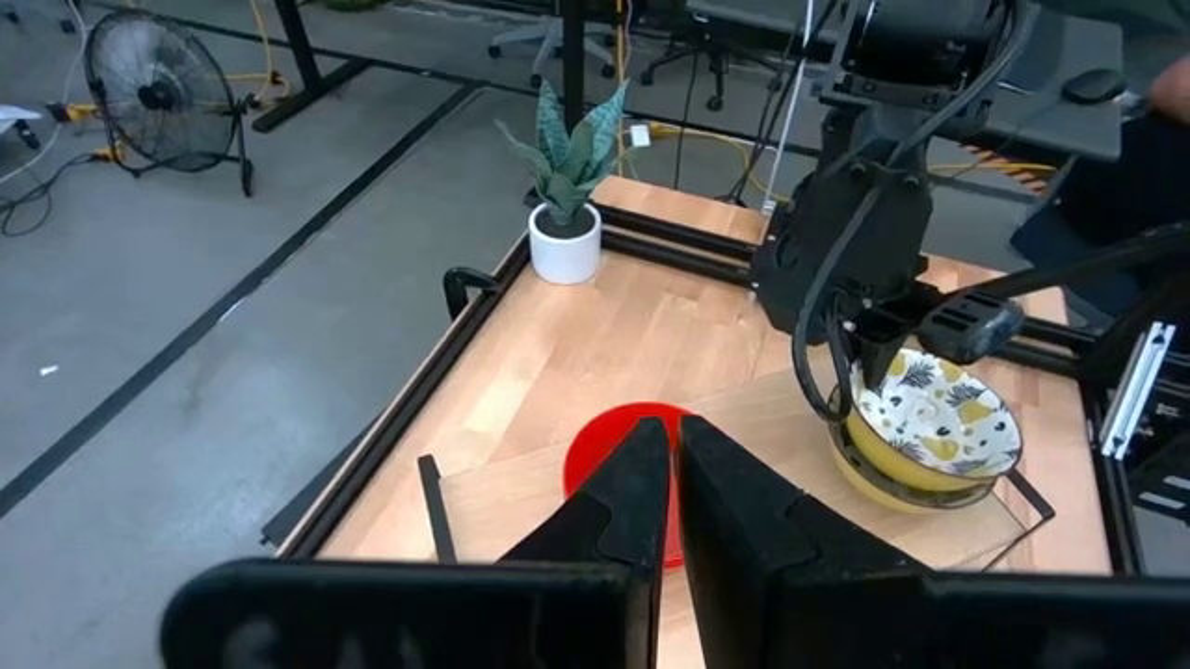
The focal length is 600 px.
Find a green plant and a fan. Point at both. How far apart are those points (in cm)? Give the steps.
Green plant: pixel (571, 158), depth ≈ 74.6 cm
Fan: pixel (171, 112), depth ≈ 237.8 cm
Difference in the image plane ≈ 181.5 cm
Depth difference = 237.8 − 74.6 = 163.2 cm
Distance = √(difference in the image plane² + depth difference²) = √(181.5² + 163.2²) = 244.1 cm
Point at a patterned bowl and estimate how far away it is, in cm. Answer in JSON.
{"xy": [932, 424], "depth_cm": 46.0}
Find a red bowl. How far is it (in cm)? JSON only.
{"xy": [601, 435], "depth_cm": 44.7}
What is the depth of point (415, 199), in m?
2.38
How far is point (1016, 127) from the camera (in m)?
1.07
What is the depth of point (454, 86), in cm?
304.0
